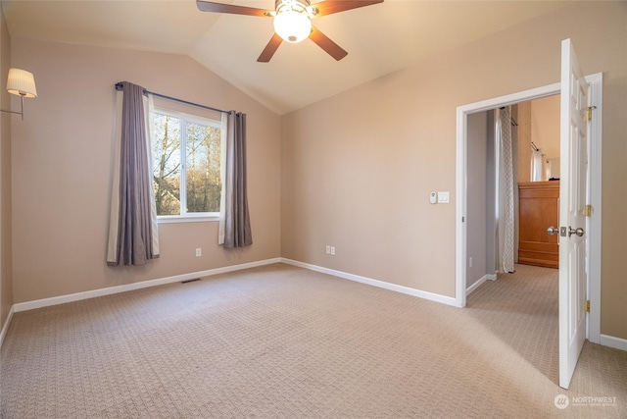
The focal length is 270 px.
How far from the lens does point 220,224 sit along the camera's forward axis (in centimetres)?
436

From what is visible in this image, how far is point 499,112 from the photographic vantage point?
13.6ft

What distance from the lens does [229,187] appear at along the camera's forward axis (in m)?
4.36

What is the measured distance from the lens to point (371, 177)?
3.70 m

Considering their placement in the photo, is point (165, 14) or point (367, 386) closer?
point (367, 386)

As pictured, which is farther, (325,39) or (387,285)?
(387,285)

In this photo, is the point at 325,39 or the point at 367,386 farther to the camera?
the point at 325,39

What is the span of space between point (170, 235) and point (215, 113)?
2.00 m

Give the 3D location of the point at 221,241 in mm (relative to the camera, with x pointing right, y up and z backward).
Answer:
(-1473, -520, -4367)

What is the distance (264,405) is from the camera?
151cm

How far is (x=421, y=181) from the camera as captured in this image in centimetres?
319

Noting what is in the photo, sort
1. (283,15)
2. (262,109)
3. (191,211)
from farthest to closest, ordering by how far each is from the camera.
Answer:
(262,109) → (191,211) → (283,15)

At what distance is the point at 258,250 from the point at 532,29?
4490 mm

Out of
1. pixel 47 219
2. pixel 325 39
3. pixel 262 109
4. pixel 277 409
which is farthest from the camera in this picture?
pixel 262 109

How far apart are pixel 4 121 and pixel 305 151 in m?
3.48

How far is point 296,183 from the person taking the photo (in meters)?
4.86

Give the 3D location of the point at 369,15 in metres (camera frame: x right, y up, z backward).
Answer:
(0.55, 1.91, -2.67)

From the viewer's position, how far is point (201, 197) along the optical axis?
4.25 metres

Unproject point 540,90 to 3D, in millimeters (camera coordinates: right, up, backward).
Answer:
(1976, 1033, -2367)

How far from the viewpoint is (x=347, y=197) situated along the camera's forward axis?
4.04m

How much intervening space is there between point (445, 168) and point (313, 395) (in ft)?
8.31

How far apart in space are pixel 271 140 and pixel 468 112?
10.7ft

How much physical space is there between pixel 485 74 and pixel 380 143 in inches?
50.9
